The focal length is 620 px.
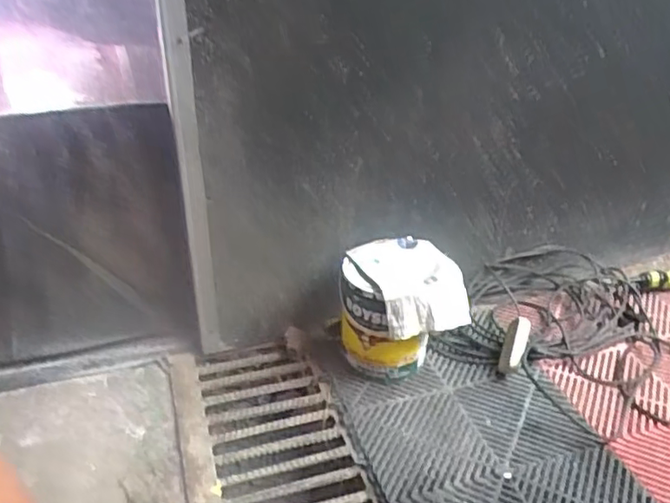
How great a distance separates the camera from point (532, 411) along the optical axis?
1.12 m

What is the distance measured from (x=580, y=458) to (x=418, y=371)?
31.9cm

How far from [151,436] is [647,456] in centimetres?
85.0

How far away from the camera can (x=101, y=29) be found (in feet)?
3.39

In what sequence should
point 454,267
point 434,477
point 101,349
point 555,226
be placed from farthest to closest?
1. point 555,226
2. point 101,349
3. point 454,267
4. point 434,477

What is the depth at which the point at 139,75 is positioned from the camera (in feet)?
3.48

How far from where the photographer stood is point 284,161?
1.13 m

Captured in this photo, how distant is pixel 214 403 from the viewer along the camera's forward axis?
1.21m

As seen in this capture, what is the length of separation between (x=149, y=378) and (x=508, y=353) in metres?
0.70

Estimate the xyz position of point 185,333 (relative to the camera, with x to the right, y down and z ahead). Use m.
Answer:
(-0.309, 0.169, 1.289)

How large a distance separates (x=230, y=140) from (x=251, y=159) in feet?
0.17

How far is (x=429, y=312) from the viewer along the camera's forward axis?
1.07 metres

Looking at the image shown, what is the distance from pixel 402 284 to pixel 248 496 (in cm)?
43.2

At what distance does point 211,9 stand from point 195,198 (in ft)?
1.09

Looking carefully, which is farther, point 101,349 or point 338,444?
point 101,349

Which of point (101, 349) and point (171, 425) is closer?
point (171, 425)

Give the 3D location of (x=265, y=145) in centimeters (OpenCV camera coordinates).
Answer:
(-12.3, -18.7, 109.7)

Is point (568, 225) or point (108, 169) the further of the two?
point (568, 225)

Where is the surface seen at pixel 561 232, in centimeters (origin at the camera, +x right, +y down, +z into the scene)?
(53.3, -4.4, 146.6)

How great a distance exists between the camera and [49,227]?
1120mm

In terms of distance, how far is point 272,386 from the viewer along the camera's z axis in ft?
4.04

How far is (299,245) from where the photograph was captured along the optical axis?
1.26 metres

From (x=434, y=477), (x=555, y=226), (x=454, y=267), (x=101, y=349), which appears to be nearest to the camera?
(x=434, y=477)
